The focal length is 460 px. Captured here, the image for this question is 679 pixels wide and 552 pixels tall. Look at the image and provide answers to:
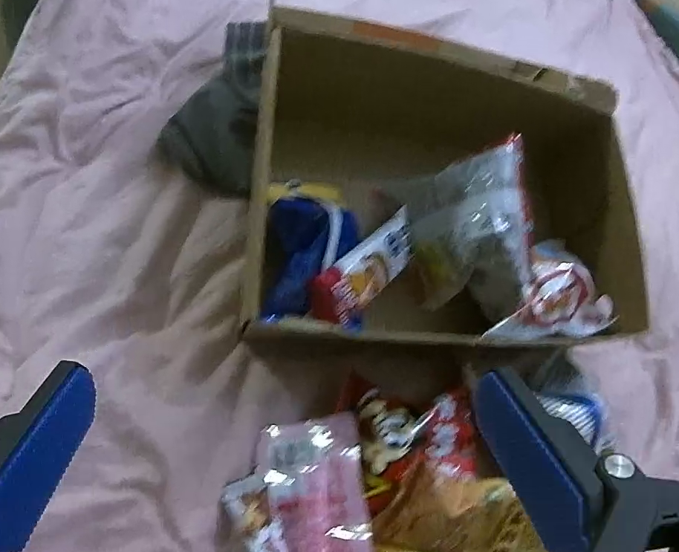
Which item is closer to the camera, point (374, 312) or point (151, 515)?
point (151, 515)

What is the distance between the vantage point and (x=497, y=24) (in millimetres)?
701

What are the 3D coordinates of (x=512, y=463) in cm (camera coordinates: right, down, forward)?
(4.0, 4.3, 9.3)

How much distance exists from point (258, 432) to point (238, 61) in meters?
0.345

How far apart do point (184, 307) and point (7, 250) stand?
142 millimetres

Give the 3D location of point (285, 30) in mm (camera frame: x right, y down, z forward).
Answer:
(-30, -149, 250)

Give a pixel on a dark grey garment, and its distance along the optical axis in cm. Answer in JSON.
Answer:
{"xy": [215, 133], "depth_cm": 34.7}

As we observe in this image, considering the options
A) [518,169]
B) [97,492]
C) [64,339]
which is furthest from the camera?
[518,169]

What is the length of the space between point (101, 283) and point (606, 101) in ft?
1.397

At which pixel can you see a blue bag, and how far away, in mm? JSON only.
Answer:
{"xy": [304, 252], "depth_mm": 281}

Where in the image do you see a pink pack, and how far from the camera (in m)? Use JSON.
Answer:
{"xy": [326, 519], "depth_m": 0.214}

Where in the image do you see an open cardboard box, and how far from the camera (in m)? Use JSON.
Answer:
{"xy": [622, 202], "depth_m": 0.307}

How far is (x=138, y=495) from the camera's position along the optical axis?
0.214m

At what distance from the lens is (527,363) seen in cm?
32.7

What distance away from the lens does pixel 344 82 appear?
0.989 ft

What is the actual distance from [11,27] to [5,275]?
0.326 metres

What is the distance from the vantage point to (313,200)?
0.939 ft

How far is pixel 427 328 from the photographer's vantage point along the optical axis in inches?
12.98

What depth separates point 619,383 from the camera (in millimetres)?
341

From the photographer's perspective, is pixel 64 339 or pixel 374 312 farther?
pixel 374 312

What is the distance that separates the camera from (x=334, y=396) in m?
0.279

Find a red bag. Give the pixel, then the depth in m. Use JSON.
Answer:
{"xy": [408, 430], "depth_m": 0.236}
